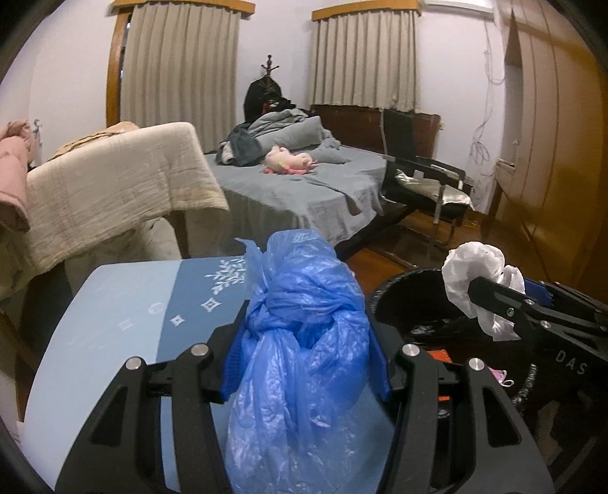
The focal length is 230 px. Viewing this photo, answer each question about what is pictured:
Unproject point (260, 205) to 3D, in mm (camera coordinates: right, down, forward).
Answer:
(-197, -195, 999)

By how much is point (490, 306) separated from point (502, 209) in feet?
5.273

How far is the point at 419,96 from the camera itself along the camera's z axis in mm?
1954

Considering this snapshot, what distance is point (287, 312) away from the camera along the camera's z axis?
0.300 ft

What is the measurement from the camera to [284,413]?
65mm

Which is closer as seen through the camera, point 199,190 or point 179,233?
point 199,190

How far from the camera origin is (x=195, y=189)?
2.043 feet

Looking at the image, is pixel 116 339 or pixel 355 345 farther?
pixel 116 339

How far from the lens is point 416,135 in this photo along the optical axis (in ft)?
6.976

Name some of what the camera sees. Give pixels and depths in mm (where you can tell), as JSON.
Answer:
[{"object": "black chair", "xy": [421, 178], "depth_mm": 1360}, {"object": "knotted blue plastic bag", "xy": [300, 326], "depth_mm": 90}, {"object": "blue tabletop", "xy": [125, 304], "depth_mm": 331}, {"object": "wooden wardrobe", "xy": [550, 132]}]

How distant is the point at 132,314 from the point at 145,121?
2.433 metres

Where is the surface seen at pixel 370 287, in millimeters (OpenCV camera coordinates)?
(343, 200, 1198)

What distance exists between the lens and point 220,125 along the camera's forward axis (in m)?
2.468

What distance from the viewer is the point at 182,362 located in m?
0.064

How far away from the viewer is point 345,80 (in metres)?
2.361

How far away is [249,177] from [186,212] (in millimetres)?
621

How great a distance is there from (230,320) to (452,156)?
8.733 feet

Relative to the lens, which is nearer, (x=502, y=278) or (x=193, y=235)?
(x=502, y=278)
